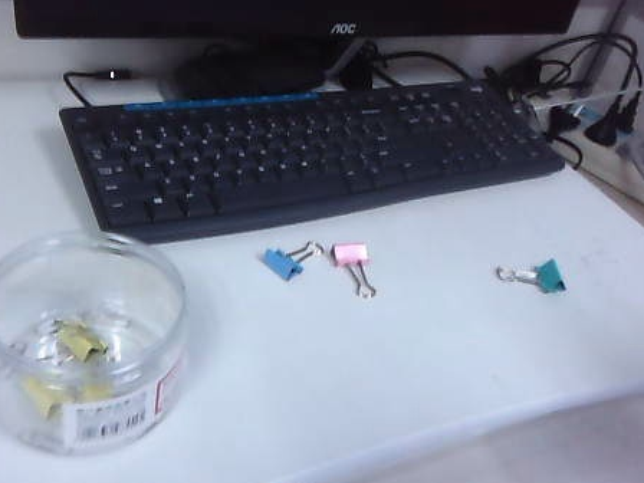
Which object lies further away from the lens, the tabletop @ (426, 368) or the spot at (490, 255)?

The spot at (490, 255).

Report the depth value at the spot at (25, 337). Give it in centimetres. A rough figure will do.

37 centimeters.

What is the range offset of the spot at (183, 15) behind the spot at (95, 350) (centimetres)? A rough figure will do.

16 centimeters.

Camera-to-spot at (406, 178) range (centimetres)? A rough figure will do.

55 centimeters.

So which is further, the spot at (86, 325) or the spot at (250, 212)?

The spot at (250, 212).

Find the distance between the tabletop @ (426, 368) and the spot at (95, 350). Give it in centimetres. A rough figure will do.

20 centimeters.

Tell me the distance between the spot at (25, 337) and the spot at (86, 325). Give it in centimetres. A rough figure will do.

3 centimeters.

